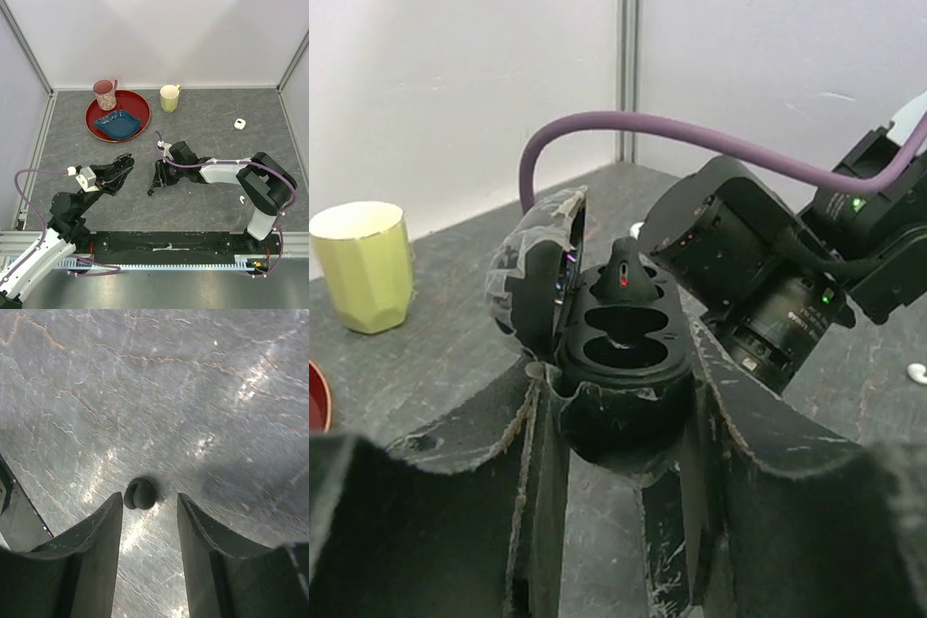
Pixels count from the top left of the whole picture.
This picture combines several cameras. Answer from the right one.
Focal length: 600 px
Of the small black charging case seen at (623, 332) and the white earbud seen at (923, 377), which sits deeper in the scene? Of the small black charging case seen at (623, 332) and the white earbud seen at (923, 377), the more remote from the camera is the white earbud.
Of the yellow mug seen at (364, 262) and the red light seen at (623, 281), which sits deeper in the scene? Of the yellow mug seen at (364, 262) and the red light seen at (623, 281), the more remote from the camera is the yellow mug.
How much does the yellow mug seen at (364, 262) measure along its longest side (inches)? The object referred to as the yellow mug seen at (364, 262) is roughly 5.0 inches long.
